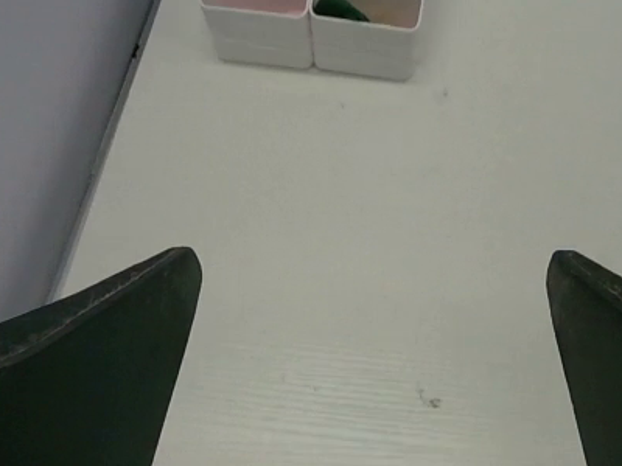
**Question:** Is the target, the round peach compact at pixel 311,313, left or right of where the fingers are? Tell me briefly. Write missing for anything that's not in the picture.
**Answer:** missing

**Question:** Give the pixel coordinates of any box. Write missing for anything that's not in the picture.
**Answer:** 317,48

